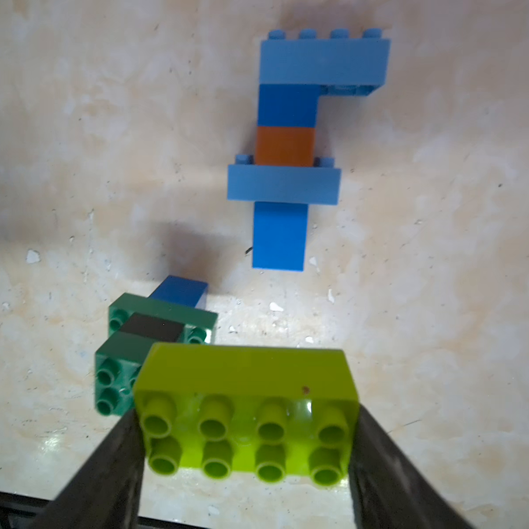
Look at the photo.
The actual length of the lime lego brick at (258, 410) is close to 0.062 meters.
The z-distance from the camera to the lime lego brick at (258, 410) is 0.082 meters.
